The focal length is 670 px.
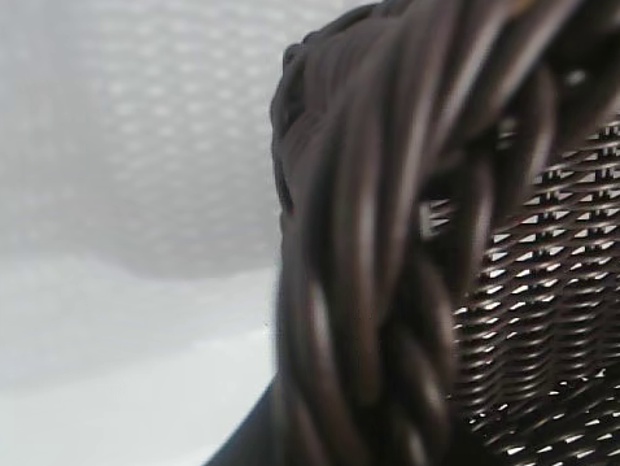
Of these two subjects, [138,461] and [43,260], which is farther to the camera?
[138,461]

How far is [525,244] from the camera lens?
211mm

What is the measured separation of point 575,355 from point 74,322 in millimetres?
176

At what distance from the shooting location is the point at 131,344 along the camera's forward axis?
251 mm

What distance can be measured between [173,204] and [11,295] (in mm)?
60

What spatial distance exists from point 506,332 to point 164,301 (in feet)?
0.405

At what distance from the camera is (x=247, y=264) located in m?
0.261

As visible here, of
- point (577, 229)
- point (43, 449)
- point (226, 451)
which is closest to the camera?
point (226, 451)

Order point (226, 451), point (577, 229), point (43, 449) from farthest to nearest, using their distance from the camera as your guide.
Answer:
point (43, 449) → point (577, 229) → point (226, 451)

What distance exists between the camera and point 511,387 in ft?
0.747

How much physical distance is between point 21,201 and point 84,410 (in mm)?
81

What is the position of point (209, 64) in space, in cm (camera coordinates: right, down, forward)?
(-3.4, -5.8, 23.3)

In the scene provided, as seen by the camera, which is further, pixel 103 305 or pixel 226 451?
pixel 103 305

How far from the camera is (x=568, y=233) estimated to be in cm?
21.4

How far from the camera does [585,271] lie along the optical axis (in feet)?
0.723

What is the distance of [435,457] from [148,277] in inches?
7.12

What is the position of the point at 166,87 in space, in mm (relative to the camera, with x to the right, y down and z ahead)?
(-48, -49, 230)

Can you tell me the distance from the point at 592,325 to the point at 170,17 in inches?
6.96

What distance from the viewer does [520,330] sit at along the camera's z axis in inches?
8.65

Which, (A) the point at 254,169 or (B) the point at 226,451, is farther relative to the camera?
(A) the point at 254,169

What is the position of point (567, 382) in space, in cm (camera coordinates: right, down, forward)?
(9.3, 5.4, 23.6)

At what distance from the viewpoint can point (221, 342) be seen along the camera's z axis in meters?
0.266

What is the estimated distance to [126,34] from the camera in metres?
0.220
